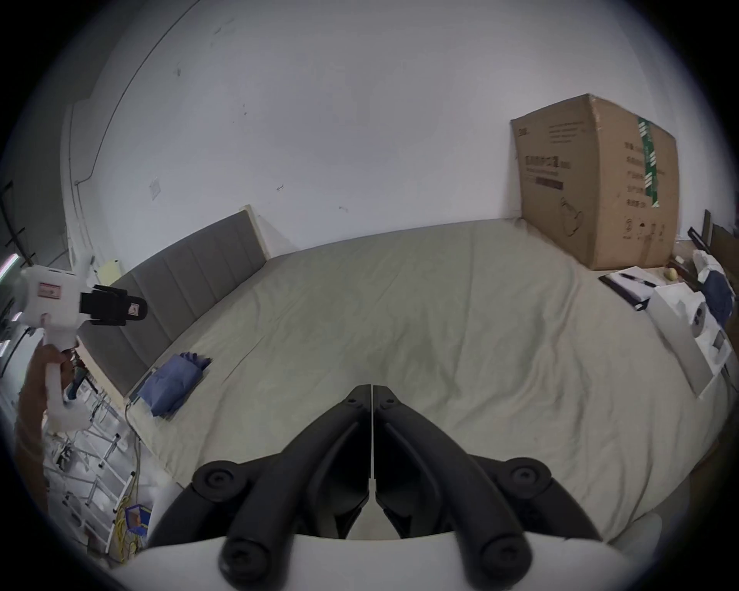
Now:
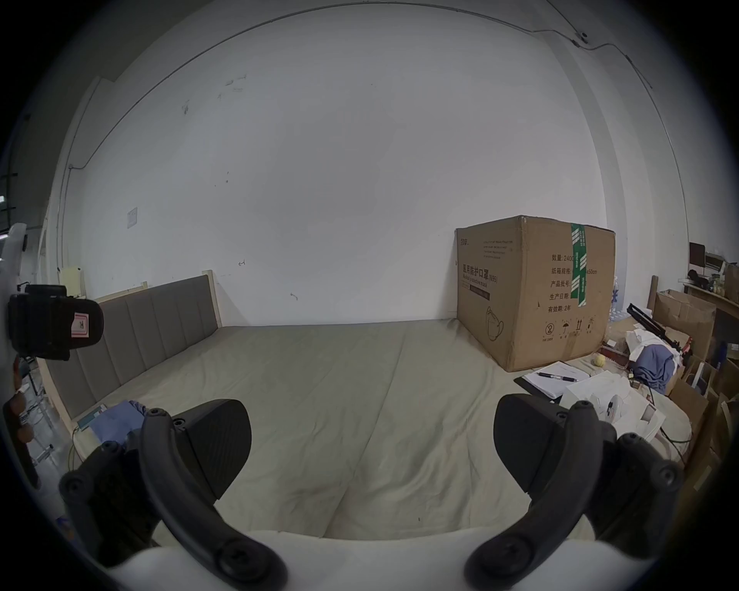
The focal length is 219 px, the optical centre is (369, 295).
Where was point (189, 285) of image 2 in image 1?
[228, 224]
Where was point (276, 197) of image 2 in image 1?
[310, 113]
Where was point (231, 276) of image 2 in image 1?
[276, 207]
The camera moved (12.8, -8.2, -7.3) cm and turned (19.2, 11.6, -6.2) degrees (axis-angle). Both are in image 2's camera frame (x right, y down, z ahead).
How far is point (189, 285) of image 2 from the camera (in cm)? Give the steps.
Same point in image 1: (228, 224)
Lens distortion: too large to triangulate
Depth ≈ 98.4 cm
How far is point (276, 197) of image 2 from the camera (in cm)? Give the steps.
Same point in image 1: (310, 113)
Lens distortion: too large to triangulate
Depth ≈ 110.3 cm
